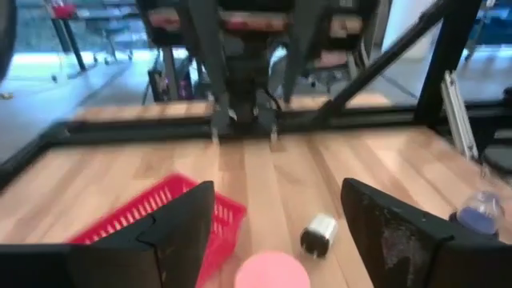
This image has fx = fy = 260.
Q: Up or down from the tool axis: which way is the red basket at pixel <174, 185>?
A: down
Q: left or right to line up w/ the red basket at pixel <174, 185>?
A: left
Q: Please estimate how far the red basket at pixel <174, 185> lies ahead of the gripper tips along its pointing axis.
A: ~174 mm
